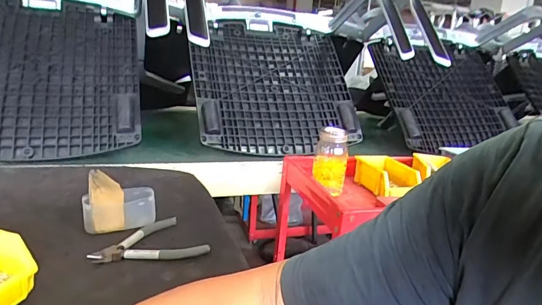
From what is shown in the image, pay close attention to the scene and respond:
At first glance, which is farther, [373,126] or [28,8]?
[373,126]

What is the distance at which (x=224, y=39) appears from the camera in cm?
137.1

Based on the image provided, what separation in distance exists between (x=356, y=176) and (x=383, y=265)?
794 millimetres

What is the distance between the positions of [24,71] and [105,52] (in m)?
0.211

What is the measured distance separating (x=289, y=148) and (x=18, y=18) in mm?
857

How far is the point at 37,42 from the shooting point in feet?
3.593

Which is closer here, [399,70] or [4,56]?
[4,56]

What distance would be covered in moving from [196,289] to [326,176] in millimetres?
671

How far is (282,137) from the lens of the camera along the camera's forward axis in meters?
1.208

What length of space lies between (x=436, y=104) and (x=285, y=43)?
22.85 inches

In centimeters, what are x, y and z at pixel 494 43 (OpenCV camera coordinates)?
(92.7, -45.5, 167.4)

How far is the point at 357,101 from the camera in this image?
2.259 m

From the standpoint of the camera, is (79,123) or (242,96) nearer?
(79,123)

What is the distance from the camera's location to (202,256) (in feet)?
1.745

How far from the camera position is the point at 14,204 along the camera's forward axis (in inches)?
24.94

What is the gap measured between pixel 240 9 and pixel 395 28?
0.632 metres

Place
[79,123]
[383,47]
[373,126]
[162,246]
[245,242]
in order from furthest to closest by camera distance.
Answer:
[245,242], [373,126], [383,47], [79,123], [162,246]

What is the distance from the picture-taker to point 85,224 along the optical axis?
0.576 m

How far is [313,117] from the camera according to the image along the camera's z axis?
4.211 ft

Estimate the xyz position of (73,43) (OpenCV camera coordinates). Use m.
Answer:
(-0.544, -0.300, 1.112)

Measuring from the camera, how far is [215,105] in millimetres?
1170

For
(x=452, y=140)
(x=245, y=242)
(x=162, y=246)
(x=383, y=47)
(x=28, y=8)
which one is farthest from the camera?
(x=245, y=242)

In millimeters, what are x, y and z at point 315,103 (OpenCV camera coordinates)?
(145, -160, 1309)
